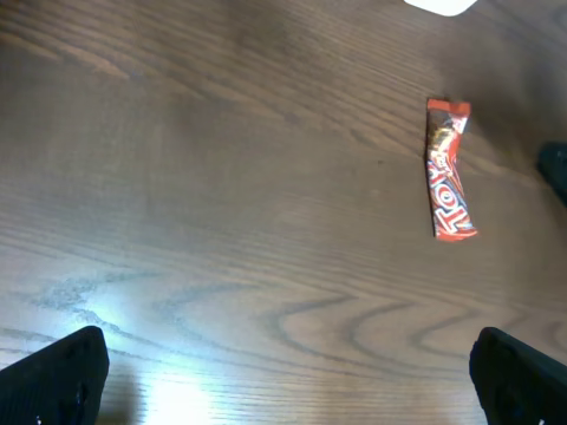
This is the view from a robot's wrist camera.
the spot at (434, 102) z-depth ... 485 mm
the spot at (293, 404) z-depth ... 432 mm
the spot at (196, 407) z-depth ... 399 mm
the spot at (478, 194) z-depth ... 509 mm
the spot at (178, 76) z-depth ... 390 mm
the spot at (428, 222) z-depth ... 485 mm
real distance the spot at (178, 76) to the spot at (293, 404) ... 377 mm
